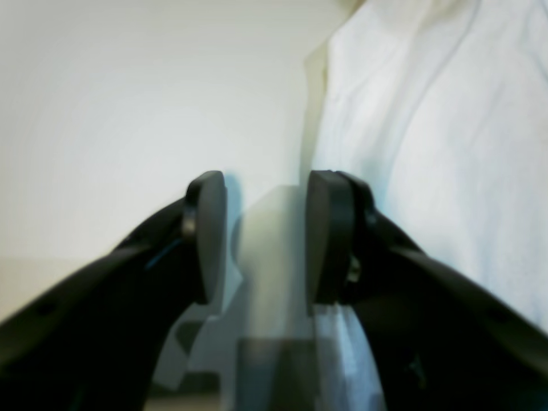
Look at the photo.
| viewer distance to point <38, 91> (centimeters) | 14.5 |
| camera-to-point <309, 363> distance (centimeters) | 13.1 |
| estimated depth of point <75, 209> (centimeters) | 13.6 |
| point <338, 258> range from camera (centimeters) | 8.6 |
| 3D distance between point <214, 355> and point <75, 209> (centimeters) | 8.8 |
